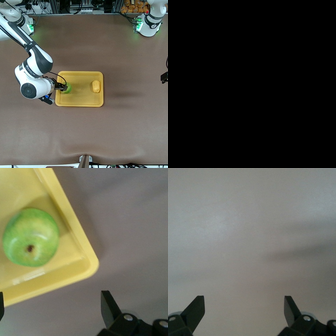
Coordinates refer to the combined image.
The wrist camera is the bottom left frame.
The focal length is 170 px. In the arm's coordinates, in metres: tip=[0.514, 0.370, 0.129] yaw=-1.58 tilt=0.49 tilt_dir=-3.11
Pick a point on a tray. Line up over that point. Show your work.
Tray: at (67, 207)
Spot straight below the gripper: (53, 250)
Offset right in the image ≈ 0.020 m
Offset up in the image ≈ 0.042 m
Image right, in the arm's axes = (cos(yaw), sin(yaw)) = (cos(-1.58), sin(-1.58)) = (-0.009, -1.000)
Image up, in the arm's axes = (-sin(yaw), cos(yaw)) = (1.000, -0.009)
Move = offset right × image right + offset up × image up = 0.020 × (-0.009, -1.000) + 0.042 × (1.000, -0.009) = (0.042, -0.020) m
Target = tip + move = (0.514, 0.370) + (0.042, -0.020) = (0.556, 0.350) m
Length of the move = √(0.042² + (-0.020)²) = 0.047 m
Already lined up (within 0.02 m)? 0.047 ≥ 0.02, so no
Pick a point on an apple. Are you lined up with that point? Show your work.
Apple: at (31, 237)
Spot straight below the gripper: (53, 250)
Offset right in the image ≈ -0.025 m
Offset up in the image ≈ 0.024 m
Image right, in the arm's axes = (cos(yaw), sin(yaw)) = (cos(-1.58), sin(-1.58)) = (-0.009, -1.000)
Image up, in the arm's axes = (-sin(yaw), cos(yaw)) = (1.000, -0.009)
Move = offset right × image right + offset up × image up = -0.025 × (-0.009, -1.000) + 0.024 × (1.000, -0.009) = (0.024, 0.025) m
Target = tip + move = (0.514, 0.370) + (0.024, 0.025) = (0.538, 0.395) m
Length of the move = √(0.024² + 0.025²) = 0.035 m
Lined up (within 0.02 m)? 0.035 ≥ 0.02, so no
